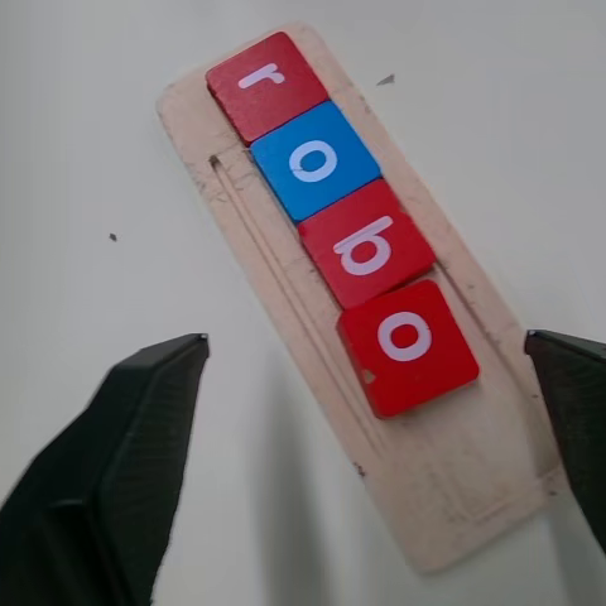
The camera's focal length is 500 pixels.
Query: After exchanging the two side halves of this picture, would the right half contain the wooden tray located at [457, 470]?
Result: No.
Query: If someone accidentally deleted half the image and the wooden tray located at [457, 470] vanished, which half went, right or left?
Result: Right.
